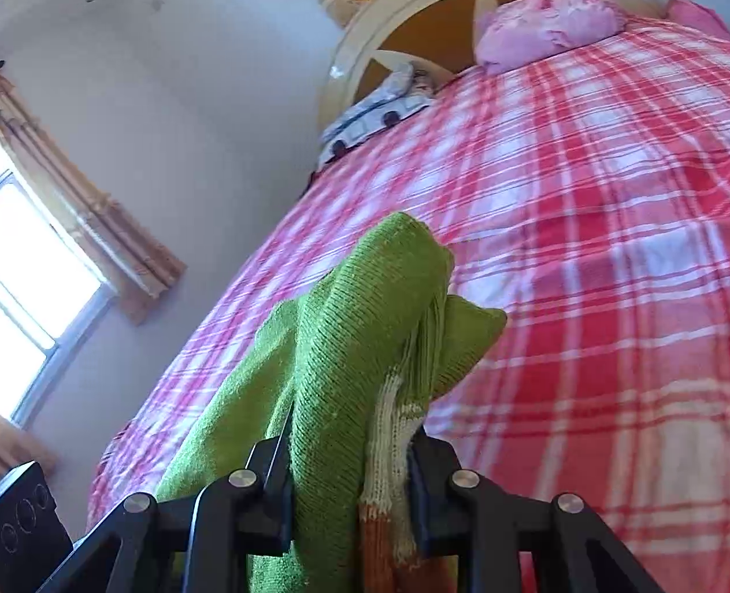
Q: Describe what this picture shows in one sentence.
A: A black two-fingered gripper holds a bunched-up green knitted item beside a bed with a red and white plaid cover, with a bright curtained window on the left.
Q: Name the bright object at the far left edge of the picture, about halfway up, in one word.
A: Window
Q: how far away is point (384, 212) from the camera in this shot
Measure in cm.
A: about 60.6 cm
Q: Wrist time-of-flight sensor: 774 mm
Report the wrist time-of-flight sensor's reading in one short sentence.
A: The wrist time-of-flight sensor reads 774 mm.
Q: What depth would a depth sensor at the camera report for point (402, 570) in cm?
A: about 6.7 cm
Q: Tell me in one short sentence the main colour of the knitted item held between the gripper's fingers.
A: The knitted item is mainly green.
